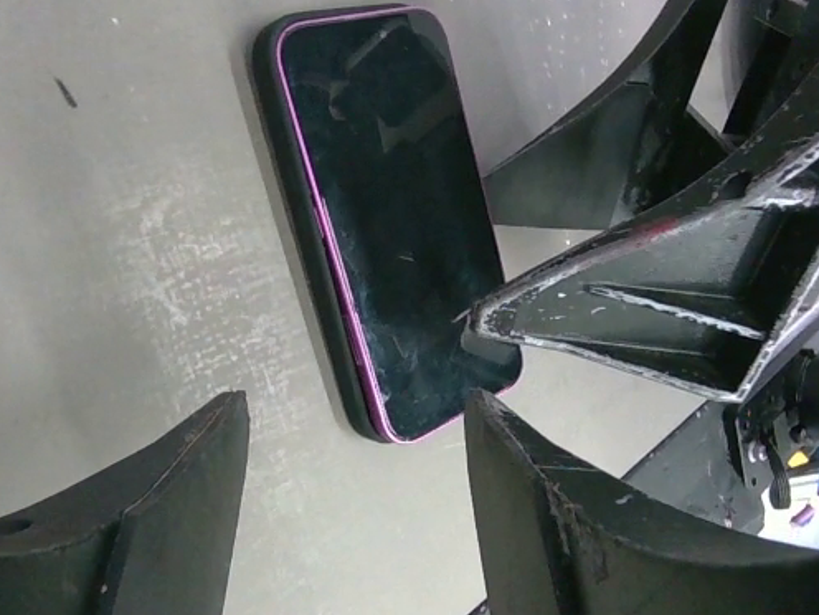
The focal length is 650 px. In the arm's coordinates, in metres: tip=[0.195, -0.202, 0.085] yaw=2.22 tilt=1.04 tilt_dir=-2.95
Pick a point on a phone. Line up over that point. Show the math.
Phone: at (392, 209)
Going straight down, the gripper lands at: (220, 388)
Error right in the image ≈ 0.057 m
Error up in the image ≈ 0.061 m
Image right, in the arm's axes = (cos(yaw), sin(yaw)) = (cos(2.22), sin(2.22)) = (-0.605, 0.797)
Image up, in the arm's axes = (-sin(yaw), cos(yaw)) = (-0.797, -0.605)
Move = error right × image right + error up × image up = 0.057 × (-0.605, 0.797) + 0.061 × (-0.797, -0.605) = (-0.083, 0.009) m
Goal = tip + move = (0.195, -0.202) + (-0.083, 0.009) = (0.112, -0.193) m
Distance to move = √((-0.083)² + 0.009²) = 0.083 m
Lined up to begin with (within 0.02 m)? 0.083 ≥ 0.02, so no
